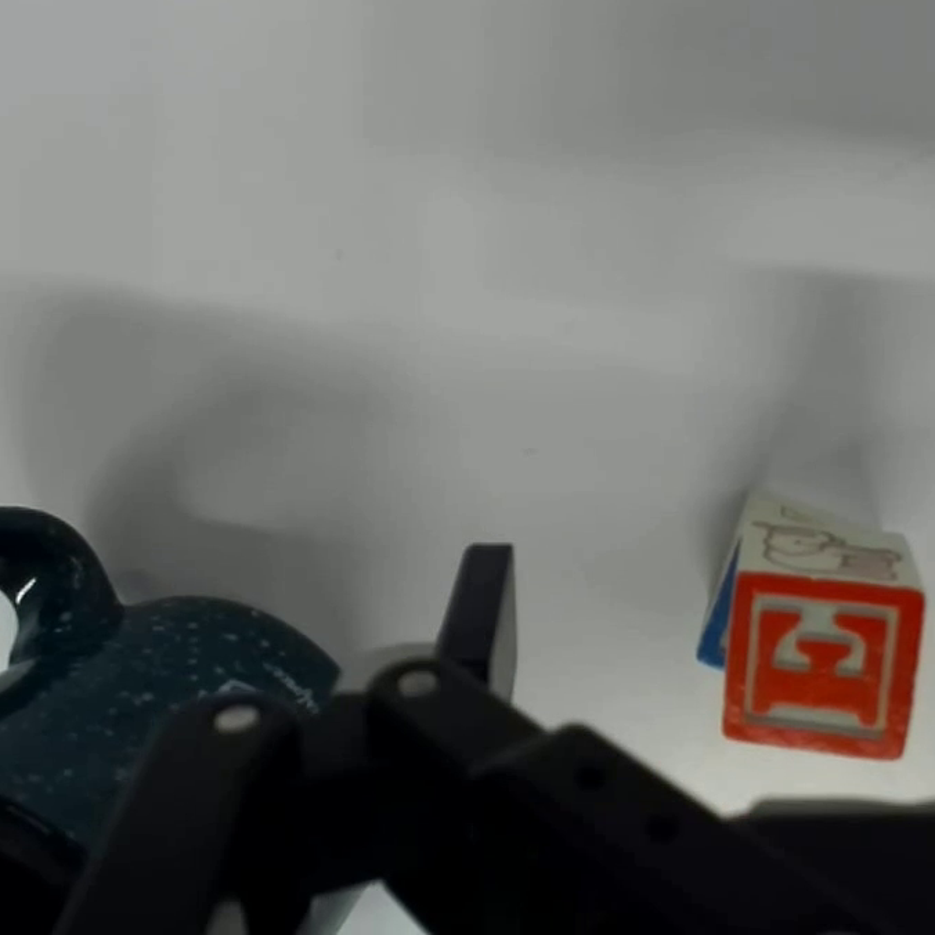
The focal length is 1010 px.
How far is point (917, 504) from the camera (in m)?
0.215
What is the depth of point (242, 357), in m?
0.236
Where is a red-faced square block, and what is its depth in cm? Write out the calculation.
Pixel: (825, 635)
Edges: (728, 654), (914, 676)
Apparent size = √((914 − 728)² + (676 − 654)²) = 187 px
Real size ≈ 2.9 cm
Depth = focal length × real size / apparent size = 1010 × 2.9 / 187 = 15.7 cm
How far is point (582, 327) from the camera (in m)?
0.220
